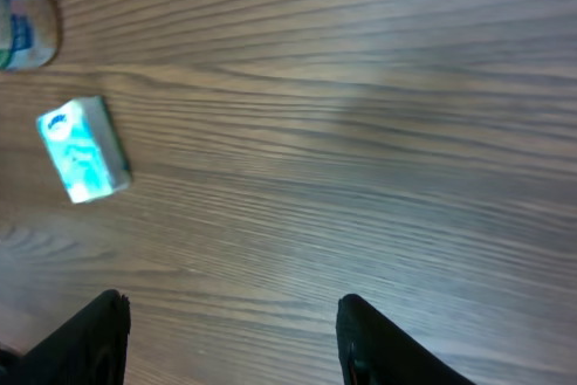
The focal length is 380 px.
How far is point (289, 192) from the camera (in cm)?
25.0
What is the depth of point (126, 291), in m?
0.354
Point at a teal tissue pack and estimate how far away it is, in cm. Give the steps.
Position in the image: (76, 131)
Endpoints: (65, 103), (103, 195)
Size in the image = sqrt((103 - 65)**2 + (195 - 103)**2) = 100 px
True size ~ 7.3 cm
Distance = focal length * true size / size in the image = 380 * 7.3 / 100 = 27.7 cm
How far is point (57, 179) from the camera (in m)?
0.347
